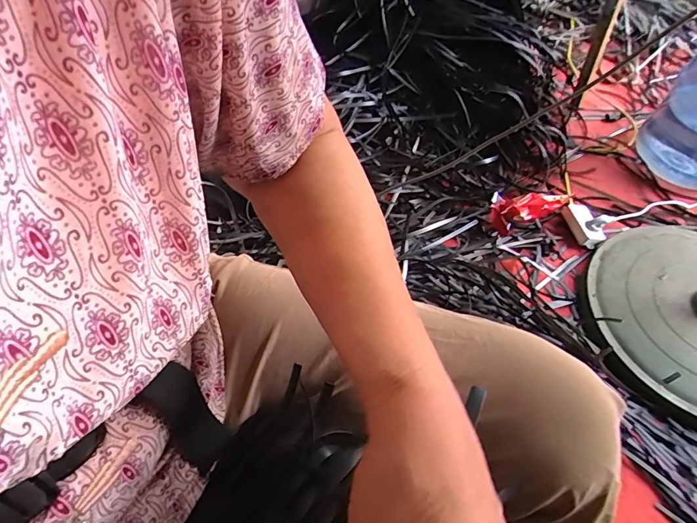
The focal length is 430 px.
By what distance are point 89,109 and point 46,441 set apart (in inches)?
4.54

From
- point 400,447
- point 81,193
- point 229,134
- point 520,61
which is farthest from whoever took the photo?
point 520,61

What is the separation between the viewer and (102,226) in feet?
0.52

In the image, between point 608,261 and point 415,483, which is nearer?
point 415,483

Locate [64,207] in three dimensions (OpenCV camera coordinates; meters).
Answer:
(-0.098, -0.019, 0.150)

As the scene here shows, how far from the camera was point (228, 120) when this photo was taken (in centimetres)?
25.2

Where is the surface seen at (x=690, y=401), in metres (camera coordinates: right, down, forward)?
(0.601, 0.245, 0.763)

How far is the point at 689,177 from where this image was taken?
107.5cm

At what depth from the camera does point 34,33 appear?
5.21 inches

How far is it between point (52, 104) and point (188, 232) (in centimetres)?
7.3

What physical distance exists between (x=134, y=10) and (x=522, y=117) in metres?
1.10

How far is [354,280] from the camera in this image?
0.774 feet

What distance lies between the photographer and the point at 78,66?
138 mm

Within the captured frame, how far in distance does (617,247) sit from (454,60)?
625mm

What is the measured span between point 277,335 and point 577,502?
255 mm

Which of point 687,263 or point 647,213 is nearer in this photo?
point 687,263

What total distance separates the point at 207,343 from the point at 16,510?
142 mm

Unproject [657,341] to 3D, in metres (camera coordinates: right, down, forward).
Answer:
(0.579, 0.150, 0.812)

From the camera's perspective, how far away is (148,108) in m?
0.17

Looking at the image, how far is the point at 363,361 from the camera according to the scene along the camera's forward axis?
21.5 centimetres

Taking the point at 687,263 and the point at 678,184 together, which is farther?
the point at 678,184

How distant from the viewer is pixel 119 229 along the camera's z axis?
16.4 centimetres

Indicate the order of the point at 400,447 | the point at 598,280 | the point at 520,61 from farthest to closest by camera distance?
1. the point at 520,61
2. the point at 598,280
3. the point at 400,447
